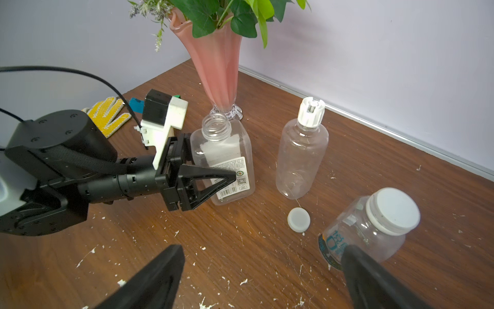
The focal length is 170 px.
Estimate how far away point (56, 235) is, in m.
0.314
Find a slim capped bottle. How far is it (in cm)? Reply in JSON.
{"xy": [302, 154], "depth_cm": 26.3}
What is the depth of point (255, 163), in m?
0.406
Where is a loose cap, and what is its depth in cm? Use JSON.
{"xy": [298, 219], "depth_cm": 32.7}
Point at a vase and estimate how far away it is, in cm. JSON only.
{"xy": [216, 69], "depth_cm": 35.0}
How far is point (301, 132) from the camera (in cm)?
25.4
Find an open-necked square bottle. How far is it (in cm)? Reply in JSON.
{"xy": [225, 149], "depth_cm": 25.4}
